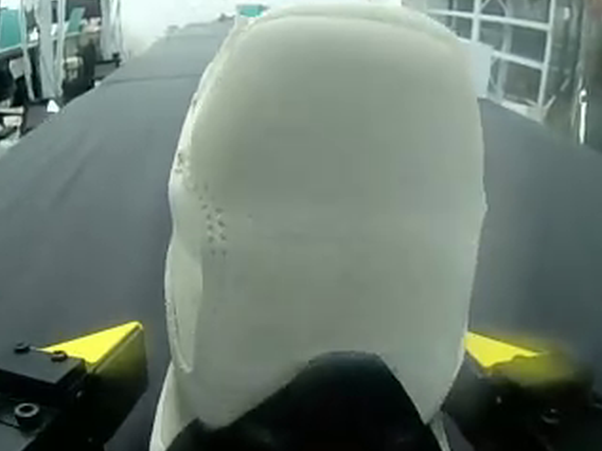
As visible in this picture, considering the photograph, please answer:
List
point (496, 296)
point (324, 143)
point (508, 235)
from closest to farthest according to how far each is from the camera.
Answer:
point (324, 143), point (496, 296), point (508, 235)

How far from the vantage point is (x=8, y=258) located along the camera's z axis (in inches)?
7.17

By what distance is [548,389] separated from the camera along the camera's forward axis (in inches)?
2.58

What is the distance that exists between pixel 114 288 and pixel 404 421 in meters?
0.149

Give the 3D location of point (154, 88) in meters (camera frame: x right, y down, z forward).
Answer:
(-0.235, -0.216, 0.581)

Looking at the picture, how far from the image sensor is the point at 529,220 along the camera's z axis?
9.74 inches

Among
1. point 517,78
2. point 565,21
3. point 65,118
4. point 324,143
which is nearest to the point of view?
point 324,143

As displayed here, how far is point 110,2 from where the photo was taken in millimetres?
2780

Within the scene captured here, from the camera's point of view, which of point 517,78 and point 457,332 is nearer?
point 457,332

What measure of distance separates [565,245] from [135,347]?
9.77 inches

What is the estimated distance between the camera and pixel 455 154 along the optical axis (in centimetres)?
6.0

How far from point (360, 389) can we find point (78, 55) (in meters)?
4.185

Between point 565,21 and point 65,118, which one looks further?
point 565,21

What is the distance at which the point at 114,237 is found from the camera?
0.210 meters

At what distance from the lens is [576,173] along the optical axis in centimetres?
33.5

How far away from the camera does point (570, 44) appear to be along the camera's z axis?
8.510ft

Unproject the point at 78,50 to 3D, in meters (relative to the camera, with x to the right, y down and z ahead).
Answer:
(-2.225, -1.697, 3.252)

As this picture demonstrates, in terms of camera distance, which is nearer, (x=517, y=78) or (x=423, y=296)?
(x=423, y=296)

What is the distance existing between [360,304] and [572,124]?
3.870m

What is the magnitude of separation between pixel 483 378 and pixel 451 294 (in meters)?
0.025

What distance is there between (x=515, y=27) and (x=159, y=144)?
4243mm

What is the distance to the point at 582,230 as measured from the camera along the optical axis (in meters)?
0.236

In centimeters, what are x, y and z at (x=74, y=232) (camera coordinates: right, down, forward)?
(-13.5, 0.6, 21.2)
